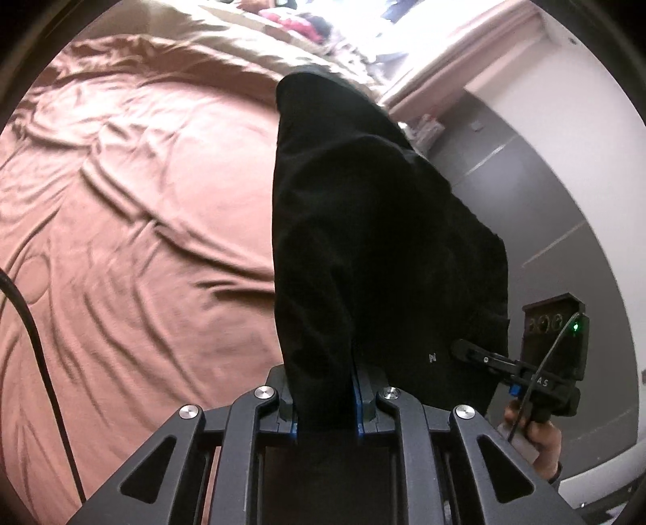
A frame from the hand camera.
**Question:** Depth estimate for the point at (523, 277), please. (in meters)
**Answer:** 1.095 meters

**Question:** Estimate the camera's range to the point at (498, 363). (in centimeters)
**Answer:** 15.1 centimeters

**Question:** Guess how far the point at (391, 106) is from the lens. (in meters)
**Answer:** 1.333 meters

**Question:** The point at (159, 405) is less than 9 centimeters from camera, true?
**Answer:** no

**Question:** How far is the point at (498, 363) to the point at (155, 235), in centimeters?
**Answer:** 34.9 centimeters

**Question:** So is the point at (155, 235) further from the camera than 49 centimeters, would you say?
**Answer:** no

